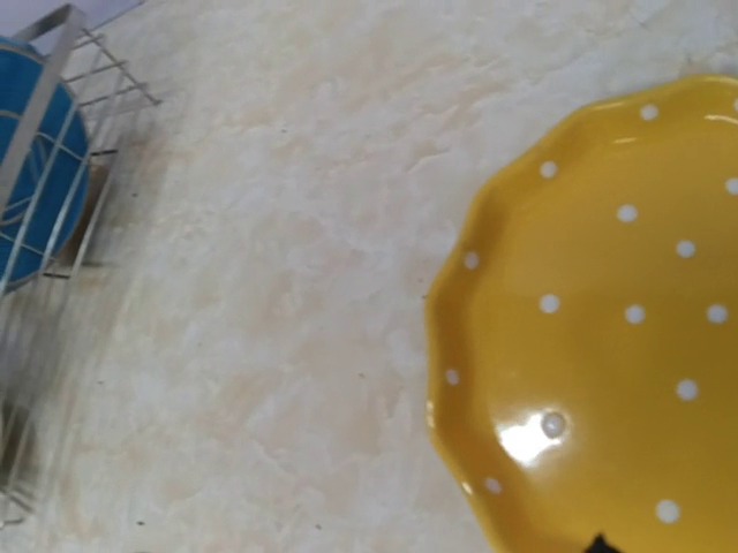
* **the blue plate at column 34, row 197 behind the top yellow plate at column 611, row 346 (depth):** 7.7 inches
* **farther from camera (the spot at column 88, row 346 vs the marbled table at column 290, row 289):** the spot at column 88, row 346
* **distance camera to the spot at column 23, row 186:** 16.1 inches
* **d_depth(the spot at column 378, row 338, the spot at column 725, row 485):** 4.9 inches
